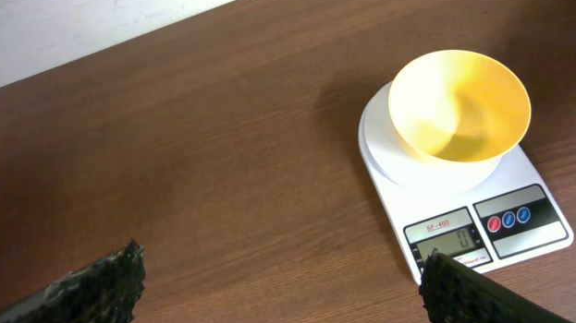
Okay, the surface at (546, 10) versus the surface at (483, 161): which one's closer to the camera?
That's the surface at (483, 161).
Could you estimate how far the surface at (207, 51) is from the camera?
About 465 millimetres from the camera.
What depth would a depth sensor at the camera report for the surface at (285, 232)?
Around 343 millimetres.
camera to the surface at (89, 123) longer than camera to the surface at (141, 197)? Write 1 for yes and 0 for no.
1
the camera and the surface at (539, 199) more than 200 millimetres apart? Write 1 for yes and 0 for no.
1
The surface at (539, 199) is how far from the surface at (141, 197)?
Approximately 448 millimetres.
